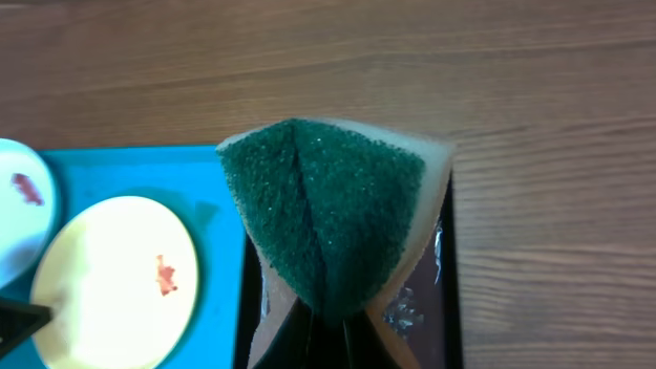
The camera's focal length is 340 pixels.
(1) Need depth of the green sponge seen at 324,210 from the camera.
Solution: 8.2 centimeters
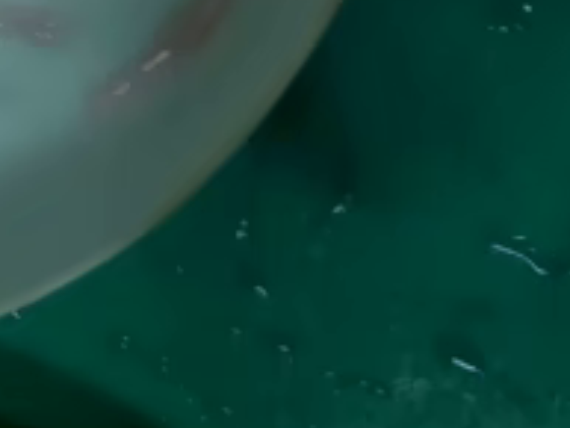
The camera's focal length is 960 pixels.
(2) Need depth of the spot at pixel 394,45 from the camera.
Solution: 12.6 centimeters
